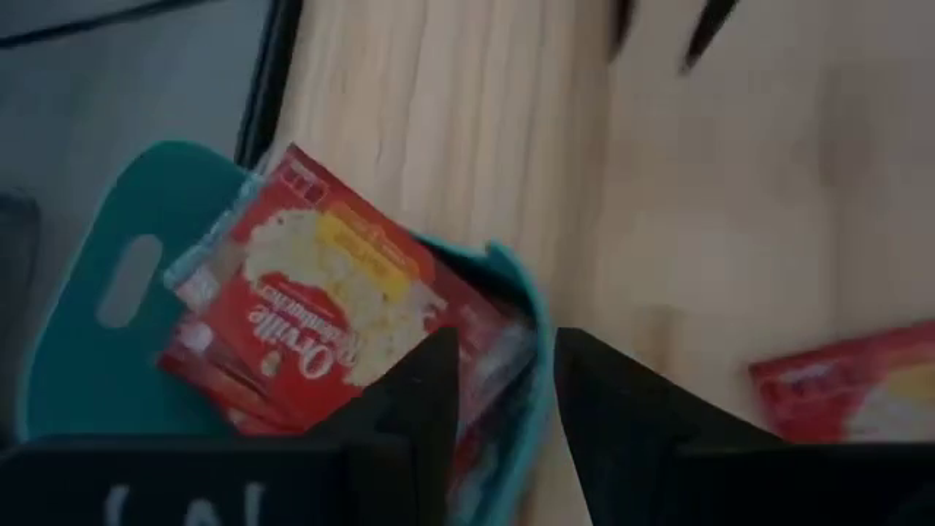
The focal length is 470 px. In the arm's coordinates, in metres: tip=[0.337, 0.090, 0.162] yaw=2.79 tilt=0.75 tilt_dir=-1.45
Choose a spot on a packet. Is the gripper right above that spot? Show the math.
Packet: pixel (319, 290)
Going straight down, the gripper lands at: (612, 386)
Error right in the image ≈ -0.124 m
Error up in the image ≈ 0.045 m
Image right, in the arm's axes = (cos(yaw), sin(yaw)) = (cos(2.79), sin(2.79)) = (-0.939, 0.344)
Image up, in the arm's axes = (-sin(yaw), cos(yaw)) = (-0.344, -0.939)
Move = error right * image right + error up * image up = -0.124 * (-0.939, 0.344) + 0.045 * (-0.344, -0.939) = (0.101, -0.085) m
Goal = tip + move = (0.337, 0.090) + (0.101, -0.085) = (0.438, 0.005) m
Length of the move = sqrt(0.101^2 + (-0.085)^2) = 0.132 m
Lined up (within 0.02 m)? 0.132 >= 0.02, so no
